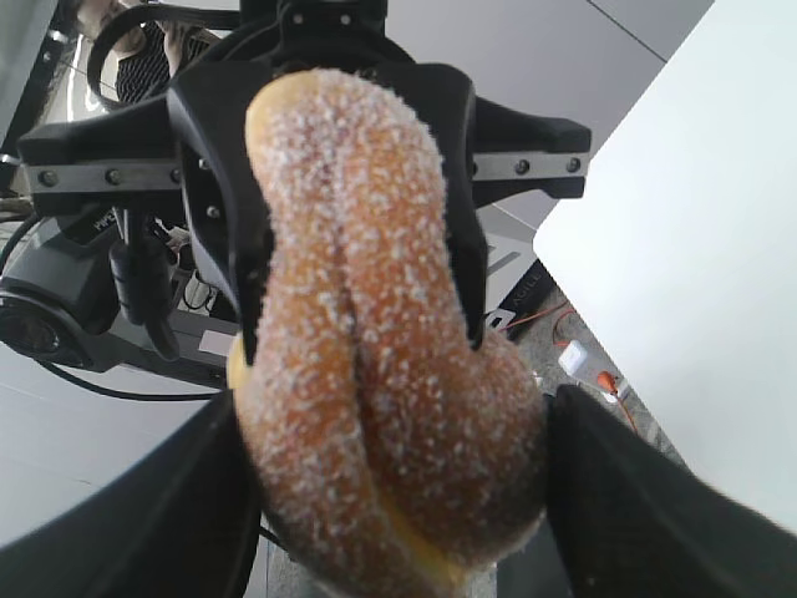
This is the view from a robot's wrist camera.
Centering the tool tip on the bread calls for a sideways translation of 3 mm to the left.
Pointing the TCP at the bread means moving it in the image up.
